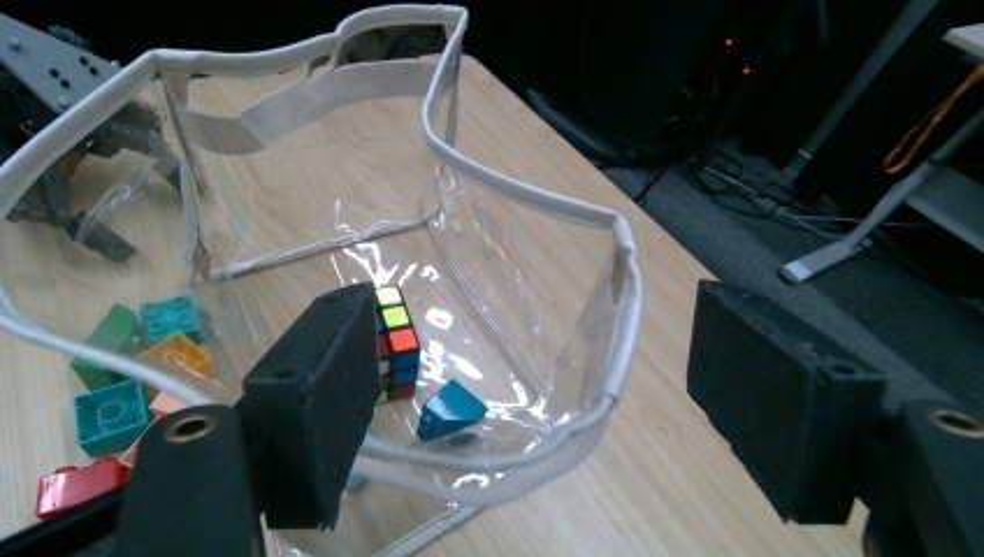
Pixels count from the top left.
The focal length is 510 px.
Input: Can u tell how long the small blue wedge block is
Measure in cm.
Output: My estimate is 4.4 cm.
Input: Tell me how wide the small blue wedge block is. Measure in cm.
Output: It measures about 2.8 cm.
